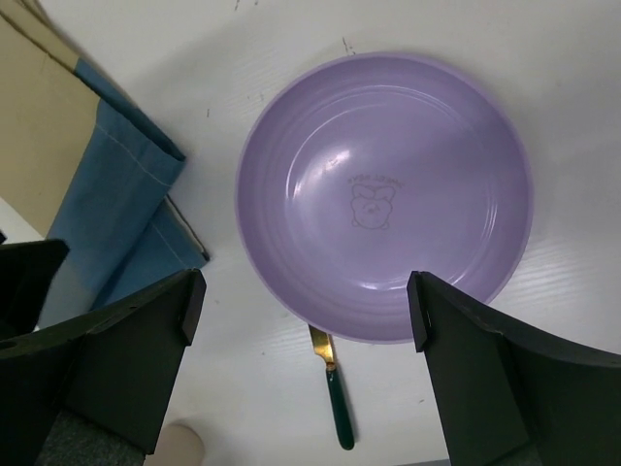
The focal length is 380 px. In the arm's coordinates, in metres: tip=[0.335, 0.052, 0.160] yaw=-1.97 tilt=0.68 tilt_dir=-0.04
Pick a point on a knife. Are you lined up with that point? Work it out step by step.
Knife: pixel (322, 344)
Spot straight below the gripper: (365, 211)
Offset right in the picture ≈ -0.033 m
Offset up in the picture ≈ -0.115 m
Picture right, in the arm's axes = (cos(yaw), sin(yaw)) = (cos(-1.97), sin(-1.97)) = (-0.389, -0.921)
Picture up, in the arm's axes = (-sin(yaw), cos(yaw)) = (0.921, -0.389)
Move = offset right × picture right + offset up × picture up = -0.033 × (-0.389, -0.921) + (-0.115) × (0.921, -0.389) = (-0.093, 0.075) m
Target = tip + move = (0.335, 0.052) + (-0.093, 0.075) = (0.242, 0.127) m
Distance to move = √((-0.093)² + 0.075²) = 0.119 m
Lined up (within 0.02 m)? 0.119 ≥ 0.02, so no
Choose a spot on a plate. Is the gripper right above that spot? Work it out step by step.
Plate: pixel (384, 170)
Spot straight below the gripper: (365, 211)
Offset right in the picture ≈ 0.013 m
Offset up in the picture ≈ 0.031 m
Picture right, in the arm's axes = (cos(yaw), sin(yaw)) = (cos(-1.97), sin(-1.97)) = (-0.389, -0.921)
Picture up, in the arm's axes = (-sin(yaw), cos(yaw)) = (0.921, -0.389)
Move = offset right × picture right + offset up × picture up = 0.013 × (-0.389, -0.921) + 0.031 × (0.921, -0.389) = (0.023, -0.024) m
Target = tip + move = (0.335, 0.052) + (0.023, -0.024) = (0.358, 0.028) m
Distance to move = √(0.023² + (-0.024)²) = 0.033 m
Lined up (within 0.02 m)? 0.033 ≥ 0.02, so no
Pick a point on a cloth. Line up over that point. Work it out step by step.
Cloth: pixel (89, 170)
Spot straight below the gripper: (365, 211)
Offset right in the picture ≈ -0.237 m
Offset up in the picture ≈ 0.027 m
Picture right, in the arm's axes = (cos(yaw), sin(yaw)) = (cos(-1.97), sin(-1.97)) = (-0.389, -0.921)
Picture up, in the arm's axes = (-sin(yaw), cos(yaw)) = (0.921, -0.389)
Move = offset right × picture right + offset up × picture up = -0.237 × (-0.389, -0.921) + 0.027 × (0.921, -0.389) = (0.117, 0.208) m
Target = tip + move = (0.335, 0.052) + (0.117, 0.208) = (0.452, 0.260) m
Distance to move = √(0.117² + 0.208²) = 0.239 m
Lined up before moving (within 0.02 m)? 0.239 ≥ 0.02, so no
